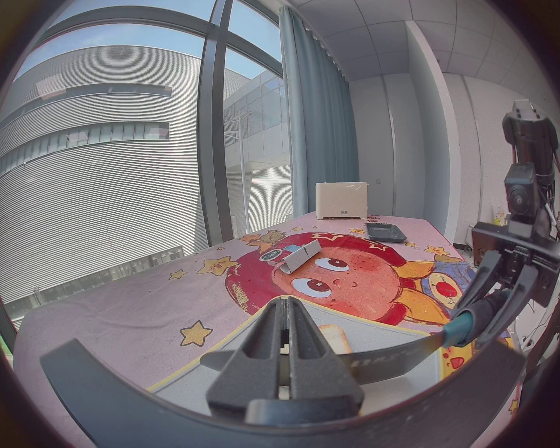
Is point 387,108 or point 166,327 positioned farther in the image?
point 387,108

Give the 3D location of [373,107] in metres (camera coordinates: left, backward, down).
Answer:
(-1.694, -2.110, -2.111)

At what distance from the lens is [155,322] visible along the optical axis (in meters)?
0.139

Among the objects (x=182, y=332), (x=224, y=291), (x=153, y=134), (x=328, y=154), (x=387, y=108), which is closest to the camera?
(x=182, y=332)

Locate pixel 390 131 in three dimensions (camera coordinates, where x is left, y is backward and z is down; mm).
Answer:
(-1954, -2091, -1618)

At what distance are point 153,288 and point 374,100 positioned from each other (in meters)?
3.578

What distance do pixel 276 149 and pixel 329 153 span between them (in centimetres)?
59.2

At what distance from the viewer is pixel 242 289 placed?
0.223m

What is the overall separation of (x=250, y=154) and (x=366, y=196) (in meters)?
0.797

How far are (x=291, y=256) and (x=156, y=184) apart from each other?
74.0 cm

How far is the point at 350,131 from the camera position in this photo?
6.928 ft

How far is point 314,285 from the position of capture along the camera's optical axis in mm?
221

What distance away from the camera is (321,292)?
203 mm

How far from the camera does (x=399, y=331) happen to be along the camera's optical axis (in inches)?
4.33

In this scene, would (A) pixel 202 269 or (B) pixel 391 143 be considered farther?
(B) pixel 391 143

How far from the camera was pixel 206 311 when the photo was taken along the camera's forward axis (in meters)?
0.171

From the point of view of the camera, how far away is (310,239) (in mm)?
425
